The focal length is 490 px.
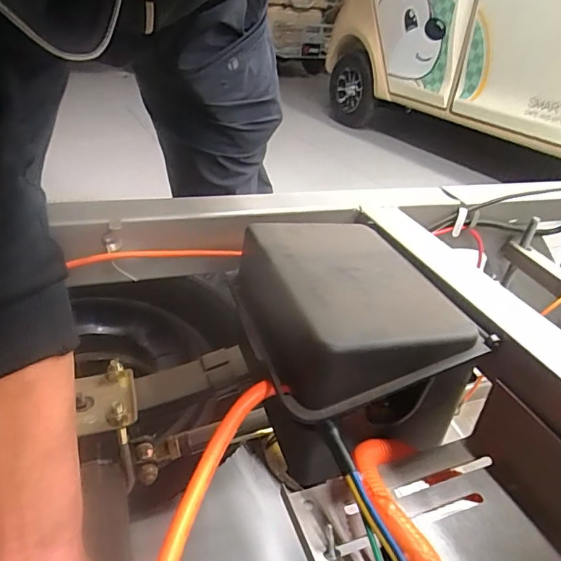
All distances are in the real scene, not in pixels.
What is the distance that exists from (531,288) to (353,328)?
332mm

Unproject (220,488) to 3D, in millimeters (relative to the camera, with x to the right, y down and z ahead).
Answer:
(-99, 341, 799)

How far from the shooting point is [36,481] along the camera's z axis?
307 millimetres

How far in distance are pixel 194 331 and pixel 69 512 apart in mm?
302

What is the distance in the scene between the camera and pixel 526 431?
294mm

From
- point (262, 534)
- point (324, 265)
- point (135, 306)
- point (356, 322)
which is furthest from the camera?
point (262, 534)

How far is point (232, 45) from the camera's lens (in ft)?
1.967

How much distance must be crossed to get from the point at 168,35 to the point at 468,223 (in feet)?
1.324

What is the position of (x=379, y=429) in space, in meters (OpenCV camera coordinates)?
(0.066, 0.099, 0.323)

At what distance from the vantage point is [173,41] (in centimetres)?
57.1

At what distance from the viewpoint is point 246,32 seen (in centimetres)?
60.4

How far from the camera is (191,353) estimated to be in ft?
2.150

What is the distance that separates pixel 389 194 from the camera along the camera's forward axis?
1.810ft

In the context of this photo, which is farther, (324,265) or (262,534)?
(262,534)

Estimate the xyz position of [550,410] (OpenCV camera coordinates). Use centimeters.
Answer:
(15.4, 7.4, 27.7)

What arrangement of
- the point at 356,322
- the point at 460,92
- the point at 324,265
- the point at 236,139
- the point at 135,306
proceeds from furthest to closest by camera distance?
the point at 460,92 > the point at 236,139 > the point at 135,306 > the point at 324,265 > the point at 356,322

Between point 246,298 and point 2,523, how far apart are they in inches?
8.19

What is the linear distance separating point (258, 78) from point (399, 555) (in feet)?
1.890

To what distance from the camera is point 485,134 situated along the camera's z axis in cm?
250.8

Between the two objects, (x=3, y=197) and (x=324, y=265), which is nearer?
(x=3, y=197)

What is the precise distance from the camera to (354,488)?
0.840 feet

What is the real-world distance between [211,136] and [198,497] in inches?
19.40
